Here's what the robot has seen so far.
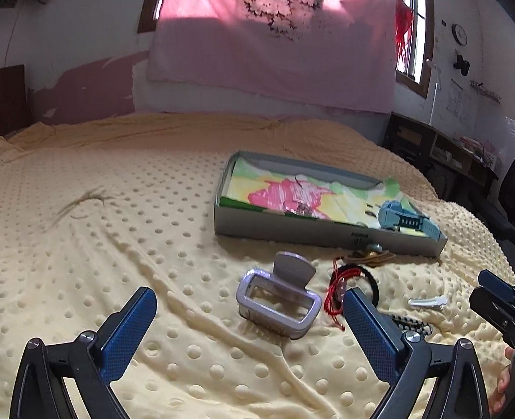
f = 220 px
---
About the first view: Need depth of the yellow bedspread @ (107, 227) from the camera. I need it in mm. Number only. 210
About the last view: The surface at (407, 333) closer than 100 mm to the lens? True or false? true
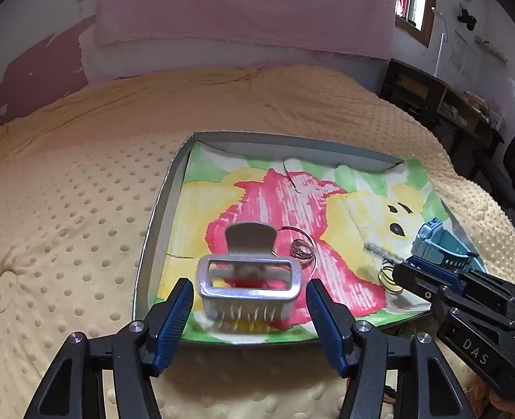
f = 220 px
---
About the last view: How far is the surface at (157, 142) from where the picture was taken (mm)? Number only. 292
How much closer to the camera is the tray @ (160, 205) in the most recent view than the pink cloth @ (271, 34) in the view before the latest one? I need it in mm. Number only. 684
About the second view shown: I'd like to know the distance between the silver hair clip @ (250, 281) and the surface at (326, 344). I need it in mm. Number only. 61
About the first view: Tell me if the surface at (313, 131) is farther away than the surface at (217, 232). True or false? true
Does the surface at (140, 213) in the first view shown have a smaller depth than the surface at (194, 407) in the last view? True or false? false
